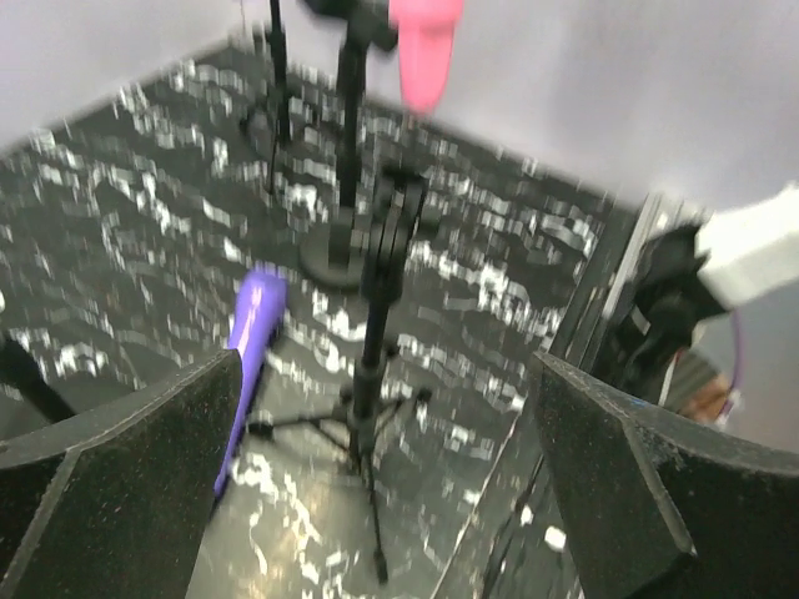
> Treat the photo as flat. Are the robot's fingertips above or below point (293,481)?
above
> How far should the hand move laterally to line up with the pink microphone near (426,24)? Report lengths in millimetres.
right by 16mm
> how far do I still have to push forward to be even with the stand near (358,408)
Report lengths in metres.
around 0.075m
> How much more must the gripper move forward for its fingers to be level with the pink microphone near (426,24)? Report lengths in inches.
around 5.4in
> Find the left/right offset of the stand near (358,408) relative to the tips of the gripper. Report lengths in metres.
left by 0.019m
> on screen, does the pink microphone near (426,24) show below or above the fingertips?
above
